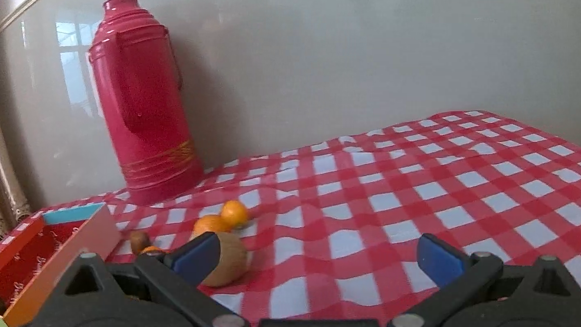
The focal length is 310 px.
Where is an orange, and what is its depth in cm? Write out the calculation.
Position in the image: (235, 213)
Endpoints: (224, 203), (245, 224)
Size in the image = sqrt((245 - 224)**2 + (224 - 203)**2) = 30 px
Real size ~ 3.3 cm
Distance from the camera = focal length * real size / size in the image = 310 * 3.3 / 30 = 34.1 cm
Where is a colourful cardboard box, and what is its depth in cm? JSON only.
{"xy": [80, 233], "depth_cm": 26.5}
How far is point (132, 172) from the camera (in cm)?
42.8
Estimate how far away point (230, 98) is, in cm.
55.4
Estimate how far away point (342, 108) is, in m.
0.578
